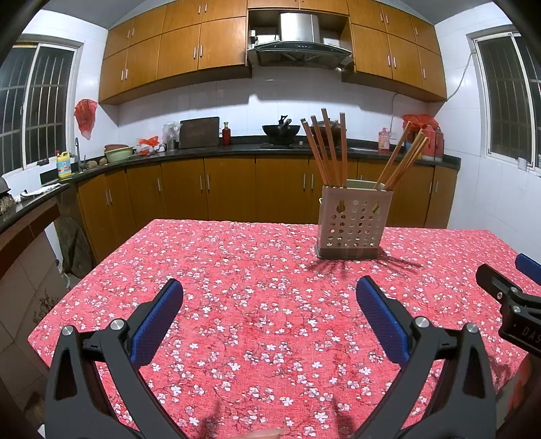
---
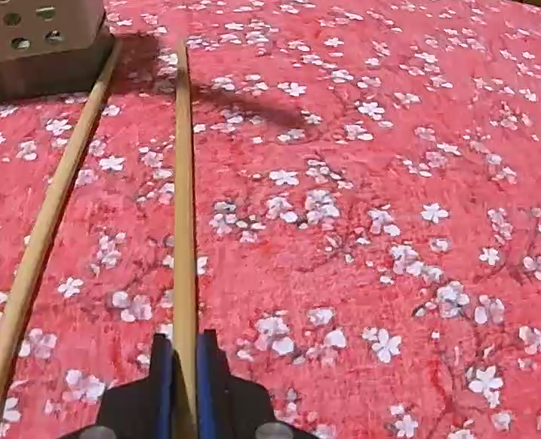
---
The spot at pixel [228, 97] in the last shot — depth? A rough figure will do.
0.2 m.
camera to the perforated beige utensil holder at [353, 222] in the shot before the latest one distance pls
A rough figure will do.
0.4 m.
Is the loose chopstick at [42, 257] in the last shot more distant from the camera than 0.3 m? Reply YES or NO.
NO.
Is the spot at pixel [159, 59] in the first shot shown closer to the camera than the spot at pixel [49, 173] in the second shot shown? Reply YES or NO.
NO.
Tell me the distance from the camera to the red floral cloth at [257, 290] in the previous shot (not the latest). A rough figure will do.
0.3 m.
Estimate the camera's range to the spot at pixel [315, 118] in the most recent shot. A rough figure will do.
0.2 m.
